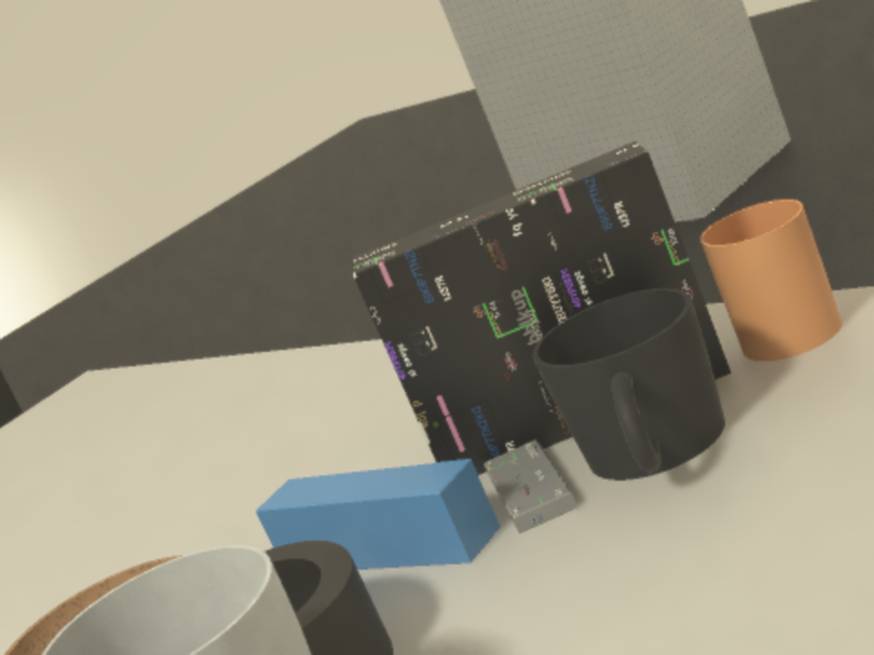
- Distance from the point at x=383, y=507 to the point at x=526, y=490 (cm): 7cm
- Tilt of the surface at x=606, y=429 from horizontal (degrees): 85 degrees
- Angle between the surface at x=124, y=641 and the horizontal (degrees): 88 degrees
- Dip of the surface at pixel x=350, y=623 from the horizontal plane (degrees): 90 degrees
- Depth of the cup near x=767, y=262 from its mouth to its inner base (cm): 6cm
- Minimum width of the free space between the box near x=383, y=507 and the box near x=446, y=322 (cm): 5cm
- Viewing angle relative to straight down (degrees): 73 degrees
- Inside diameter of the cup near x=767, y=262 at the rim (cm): 5cm
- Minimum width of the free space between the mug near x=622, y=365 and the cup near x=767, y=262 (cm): 4cm
